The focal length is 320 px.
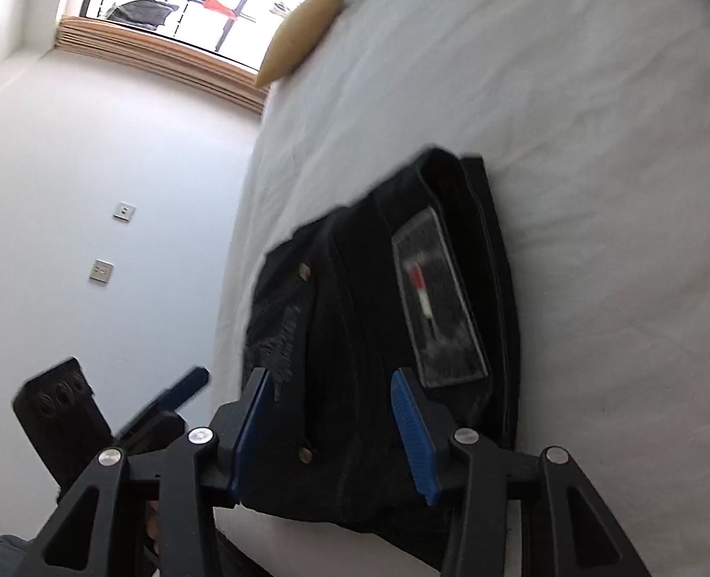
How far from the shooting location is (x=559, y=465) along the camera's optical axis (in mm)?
64

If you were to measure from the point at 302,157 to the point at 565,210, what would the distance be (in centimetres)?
37.7

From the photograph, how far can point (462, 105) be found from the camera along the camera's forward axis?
196 mm

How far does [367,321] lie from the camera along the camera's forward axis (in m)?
0.177

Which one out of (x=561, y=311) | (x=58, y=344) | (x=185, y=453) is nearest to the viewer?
(x=185, y=453)

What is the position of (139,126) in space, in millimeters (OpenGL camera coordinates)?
(-1210, 940, -1368)

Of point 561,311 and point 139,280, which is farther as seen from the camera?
point 139,280

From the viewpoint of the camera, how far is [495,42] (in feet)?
0.586

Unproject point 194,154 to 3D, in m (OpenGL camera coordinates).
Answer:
(-0.900, 0.770, -1.555)

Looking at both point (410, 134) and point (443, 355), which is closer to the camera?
point (443, 355)

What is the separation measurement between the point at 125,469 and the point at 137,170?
173.2 cm

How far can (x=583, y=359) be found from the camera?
10.4cm

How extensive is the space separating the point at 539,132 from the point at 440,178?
71 mm

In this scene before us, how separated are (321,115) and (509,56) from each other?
0.315m

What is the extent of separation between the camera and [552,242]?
12.8cm

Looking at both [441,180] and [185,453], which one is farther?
[441,180]

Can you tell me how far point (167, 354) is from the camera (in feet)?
3.638

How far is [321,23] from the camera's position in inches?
25.44

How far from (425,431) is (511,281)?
3.40 inches

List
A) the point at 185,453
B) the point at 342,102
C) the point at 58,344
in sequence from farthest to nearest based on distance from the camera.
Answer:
the point at 58,344 → the point at 342,102 → the point at 185,453

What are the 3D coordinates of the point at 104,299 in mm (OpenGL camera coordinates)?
(-1002, -43, -1006)

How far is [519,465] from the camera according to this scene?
6.9cm

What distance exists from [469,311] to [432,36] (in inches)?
11.67
